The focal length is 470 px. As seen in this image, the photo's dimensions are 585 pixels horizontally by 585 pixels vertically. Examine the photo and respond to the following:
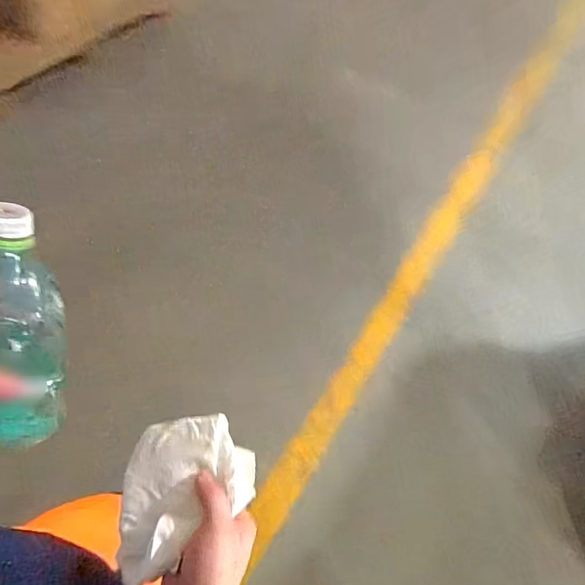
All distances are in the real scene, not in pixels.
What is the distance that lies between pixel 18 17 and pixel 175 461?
1.979m

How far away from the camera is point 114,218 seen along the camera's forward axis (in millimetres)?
1196

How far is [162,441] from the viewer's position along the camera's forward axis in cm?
40.4

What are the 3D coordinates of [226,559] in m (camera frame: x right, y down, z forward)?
(-0.050, 0.201, 0.324)

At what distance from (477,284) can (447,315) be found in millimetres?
190

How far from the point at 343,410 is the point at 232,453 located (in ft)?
3.847

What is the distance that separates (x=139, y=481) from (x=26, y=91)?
72.58 inches

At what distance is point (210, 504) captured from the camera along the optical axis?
13.71 inches

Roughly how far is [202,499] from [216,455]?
4.0cm

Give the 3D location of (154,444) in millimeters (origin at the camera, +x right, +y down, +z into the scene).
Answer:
(-125, 139, 405)

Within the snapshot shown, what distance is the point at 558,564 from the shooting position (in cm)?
132.5

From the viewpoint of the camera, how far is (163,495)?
37.6 cm

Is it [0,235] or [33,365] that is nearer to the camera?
[0,235]

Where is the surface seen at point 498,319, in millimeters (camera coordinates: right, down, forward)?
(906, 142, 2114)

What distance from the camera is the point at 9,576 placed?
309 millimetres

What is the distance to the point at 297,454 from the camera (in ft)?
4.601

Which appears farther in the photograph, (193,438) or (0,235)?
(193,438)

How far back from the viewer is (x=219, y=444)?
15.36 inches

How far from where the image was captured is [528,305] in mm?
2079

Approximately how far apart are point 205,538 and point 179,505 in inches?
1.85
